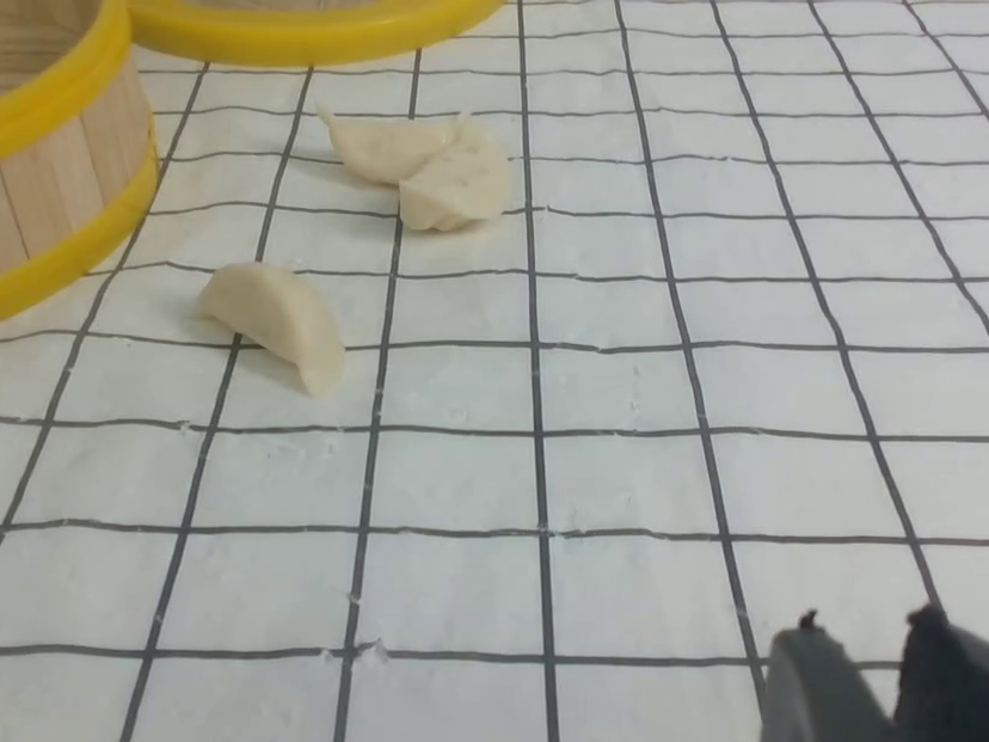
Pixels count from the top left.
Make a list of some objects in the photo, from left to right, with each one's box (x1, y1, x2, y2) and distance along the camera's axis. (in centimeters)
1. beige dumpling: [197, 263, 345, 397]; 33.5 cm
2. beige dumpling: [318, 108, 465, 185]; 41.3 cm
3. beige dumpling: [399, 121, 511, 231]; 39.5 cm

